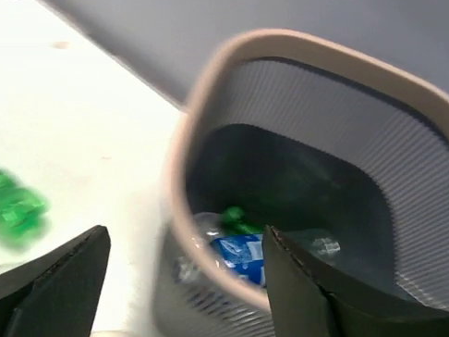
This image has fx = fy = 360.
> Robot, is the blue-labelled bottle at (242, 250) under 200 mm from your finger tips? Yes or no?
No.
